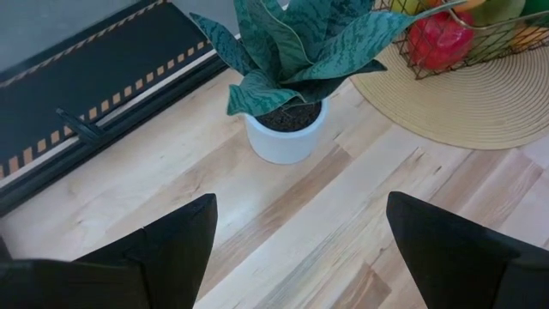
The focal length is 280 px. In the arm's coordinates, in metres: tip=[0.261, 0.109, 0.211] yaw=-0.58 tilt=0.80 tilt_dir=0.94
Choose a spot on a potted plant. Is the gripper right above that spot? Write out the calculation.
Potted plant: pixel (313, 43)
Where the gripper would land: (277, 261)
Offset right in the picture ≈ 0.025 m
Offset up in the picture ≈ 0.163 m
Picture right, in the arm's axes = (cos(yaw), sin(yaw)) = (cos(-0.58), sin(-0.58)) = (0.836, -0.548)
Picture up, in the arm's axes = (-sin(yaw), cos(yaw)) = (0.548, 0.836)
Move = offset right × picture right + offset up × picture up = 0.025 × (0.836, -0.548) + 0.163 × (0.548, 0.836) = (0.110, 0.123) m
Goal = tip + move = (0.261, 0.109) + (0.110, 0.123) = (0.371, 0.232) m
Distance to move = √(0.110² + 0.123²) = 0.165 m
Lined up (within 0.02 m)? 0.165 ≥ 0.02, so no
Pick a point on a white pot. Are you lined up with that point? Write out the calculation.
White pot: pixel (283, 147)
Where the gripper would land: (277, 261)
Offset right in the picture ≈ 0.004 m
Offset up in the picture ≈ 0.116 m
Picture right, in the arm's axes = (cos(yaw), sin(yaw)) = (cos(-0.58), sin(-0.58)) = (0.836, -0.548)
Picture up, in the arm's axes = (-sin(yaw), cos(yaw)) = (0.548, 0.836)
Move = offset right × picture right + offset up × picture up = 0.004 × (0.836, -0.548) + 0.116 × (0.548, 0.836) = (0.067, 0.095) m
Goal = tip + move = (0.261, 0.109) + (0.067, 0.095) = (0.328, 0.204) m
Distance to move = √(0.067² + 0.095²) = 0.116 m
Lined up (within 0.02 m)? 0.116 ≥ 0.02, so no
